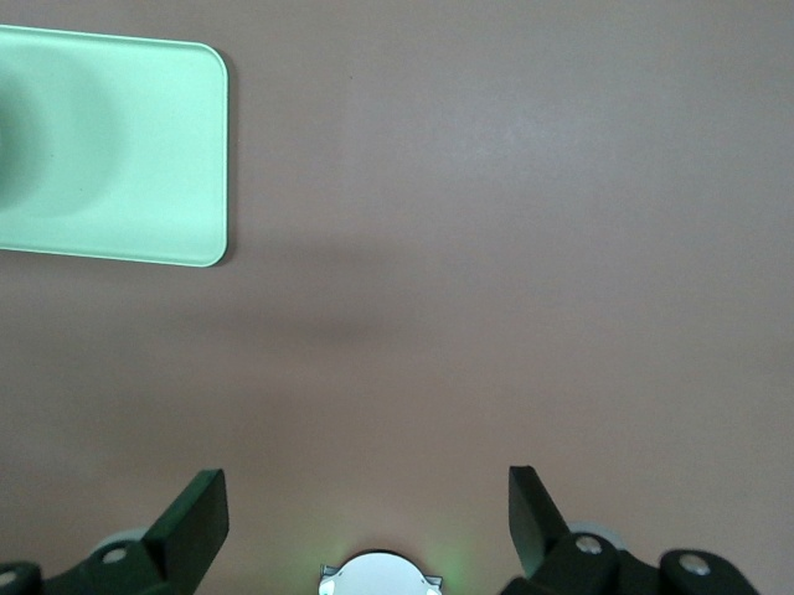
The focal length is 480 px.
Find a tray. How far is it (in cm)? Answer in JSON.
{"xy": [114, 120], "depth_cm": 58.3}
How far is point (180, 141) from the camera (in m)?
0.586
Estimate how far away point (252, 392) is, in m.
0.660
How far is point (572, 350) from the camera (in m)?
0.627
